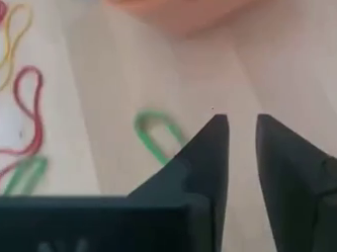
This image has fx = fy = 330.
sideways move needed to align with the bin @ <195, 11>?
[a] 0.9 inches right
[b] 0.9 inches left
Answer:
[b]
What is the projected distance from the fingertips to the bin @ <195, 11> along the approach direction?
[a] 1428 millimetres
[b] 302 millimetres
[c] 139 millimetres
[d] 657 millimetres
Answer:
[c]
